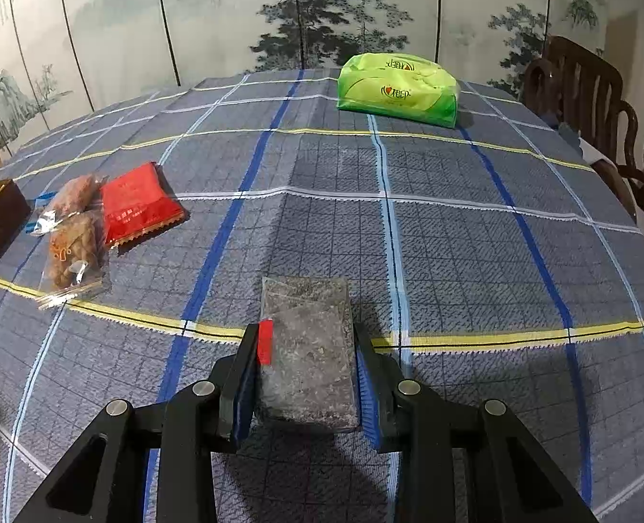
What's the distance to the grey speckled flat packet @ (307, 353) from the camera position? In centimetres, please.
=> around 10.2 centimetres
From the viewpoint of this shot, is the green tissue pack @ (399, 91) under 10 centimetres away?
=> no
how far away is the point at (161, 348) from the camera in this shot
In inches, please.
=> around 4.9 inches
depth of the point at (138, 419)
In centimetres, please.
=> around 6.4 centimetres
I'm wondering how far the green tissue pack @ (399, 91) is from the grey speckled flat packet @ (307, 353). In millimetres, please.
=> around 280 millimetres
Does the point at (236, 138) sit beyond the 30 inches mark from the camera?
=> no
